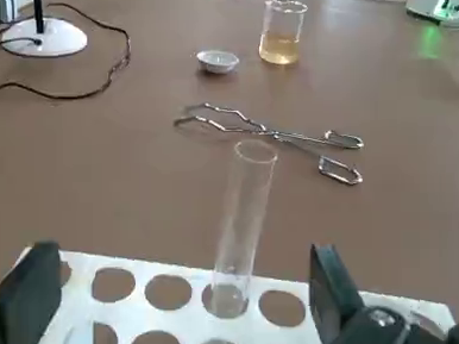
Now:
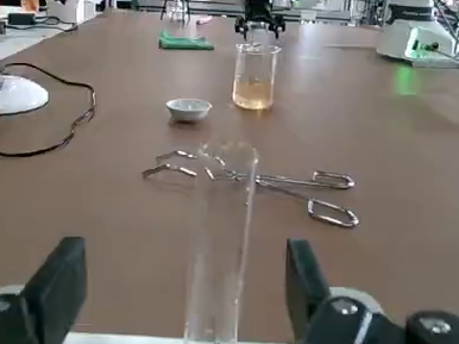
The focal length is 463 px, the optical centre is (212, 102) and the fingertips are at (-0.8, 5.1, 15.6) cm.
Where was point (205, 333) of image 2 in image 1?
[229, 269]
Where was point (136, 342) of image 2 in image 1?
[175, 270]
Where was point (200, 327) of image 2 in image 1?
[225, 265]
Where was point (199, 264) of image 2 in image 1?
[228, 224]
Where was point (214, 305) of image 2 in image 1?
[237, 248]
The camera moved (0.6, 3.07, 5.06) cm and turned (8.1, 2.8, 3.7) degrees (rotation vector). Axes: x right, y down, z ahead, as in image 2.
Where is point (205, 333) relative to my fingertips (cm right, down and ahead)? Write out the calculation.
In image 1: (229, 269)
Lens distortion: small, but there's too little parallax to triangulate reliably
Depth by eye ≈ 15.8 cm
Right of the camera = (x - centre x) × depth / focal length = (205 - 212) × 15.8 / 463 = -0.2 cm
Down from the camera = (y - centre y) × depth / focal length = (333 - 102) × 15.8 / 463 = 7.9 cm
Offset = (right, down, depth) - fingertips = (-0.2, 7.9, 15.8) - (-0.8, 5.1, 15.6) = (0.6, 2.8, 0.2) cm
Between the fingers? no
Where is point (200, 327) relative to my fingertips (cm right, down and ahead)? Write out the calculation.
In image 1: (225, 265)
Lens distortion: small
Corrected for the turn = (225, 265) rotated by (-8.1, -2.8, -3.7) degrees = (216, 342)
Parallax in x = 216 - 200 = 16 px
Pixels from centre = 216 - 212 = 4 px
Depth = (focal length × move right - pixels from centre × move ahead) / parallax = (463 × 0.6 - 4 × 5.06) / 16 = (277.8 - 20.24) / 16 = 257.56 / 16 = 16.1 cm
Right of the camera = (x - centre x) × depth / focal length = (200 - 212) × 16.1 / 463 = -0.4 cm
Down from the camera = (y - centre y) × depth / focal length = (327 - 102) × 16.1 / 463 = 7.8 cm
Offset = (right, down, depth) - fingertips = (-0.4, 7.8, 16.1) - (-0.8, 5.1, 15.6) = (0.4, 2.7, 0.5) cm
Between the fingers? no
